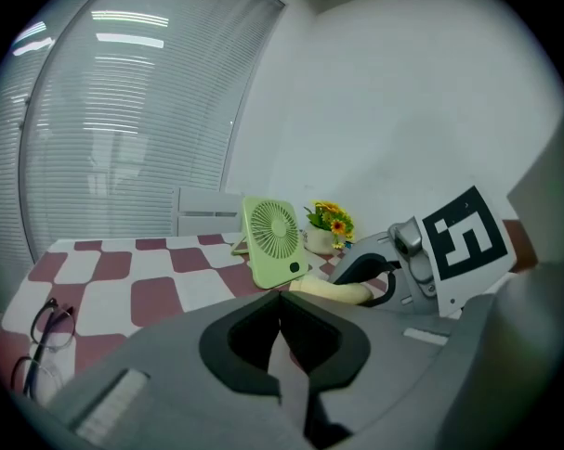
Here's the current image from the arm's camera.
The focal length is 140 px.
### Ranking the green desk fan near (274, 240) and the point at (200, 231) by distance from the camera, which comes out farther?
point at (200, 231)

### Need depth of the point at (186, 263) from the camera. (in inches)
8.5

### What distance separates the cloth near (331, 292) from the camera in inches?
5.7

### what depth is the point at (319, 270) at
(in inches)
12.6

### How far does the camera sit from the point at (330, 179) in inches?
21.8

